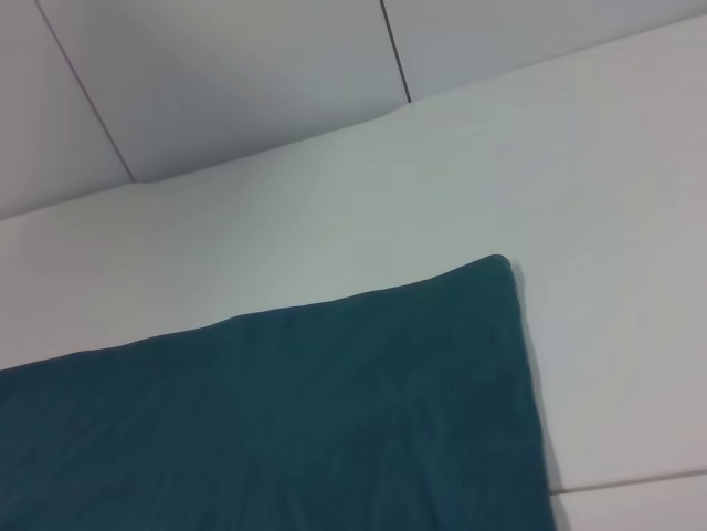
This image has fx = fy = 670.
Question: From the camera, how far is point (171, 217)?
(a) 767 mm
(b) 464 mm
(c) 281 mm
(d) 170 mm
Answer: (a) 767 mm

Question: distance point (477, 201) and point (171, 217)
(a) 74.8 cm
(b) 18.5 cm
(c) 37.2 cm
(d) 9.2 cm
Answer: (c) 37.2 cm

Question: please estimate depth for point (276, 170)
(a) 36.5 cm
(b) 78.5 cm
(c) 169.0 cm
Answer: (b) 78.5 cm

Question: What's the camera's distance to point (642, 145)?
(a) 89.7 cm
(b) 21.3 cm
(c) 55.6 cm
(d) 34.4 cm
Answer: (c) 55.6 cm

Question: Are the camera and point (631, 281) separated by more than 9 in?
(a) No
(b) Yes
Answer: (b) Yes

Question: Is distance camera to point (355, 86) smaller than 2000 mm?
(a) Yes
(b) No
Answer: (a) Yes

